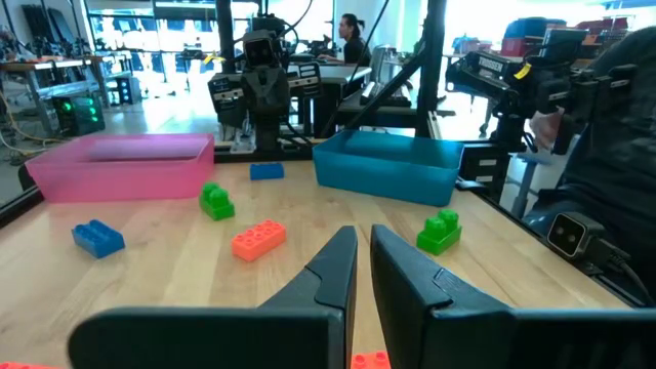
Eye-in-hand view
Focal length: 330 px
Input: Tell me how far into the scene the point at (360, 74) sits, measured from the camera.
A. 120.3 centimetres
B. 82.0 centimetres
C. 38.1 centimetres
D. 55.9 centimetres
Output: A. 120.3 centimetres
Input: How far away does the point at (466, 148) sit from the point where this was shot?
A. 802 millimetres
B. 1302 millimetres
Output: A. 802 millimetres
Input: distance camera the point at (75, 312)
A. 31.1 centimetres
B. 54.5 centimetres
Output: A. 31.1 centimetres
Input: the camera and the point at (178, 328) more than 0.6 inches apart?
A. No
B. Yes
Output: B. Yes
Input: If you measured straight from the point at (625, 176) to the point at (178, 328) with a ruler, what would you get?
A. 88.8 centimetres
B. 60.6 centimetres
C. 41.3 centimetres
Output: B. 60.6 centimetres
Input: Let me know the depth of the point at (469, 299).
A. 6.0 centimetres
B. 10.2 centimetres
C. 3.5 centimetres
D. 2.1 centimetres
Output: A. 6.0 centimetres
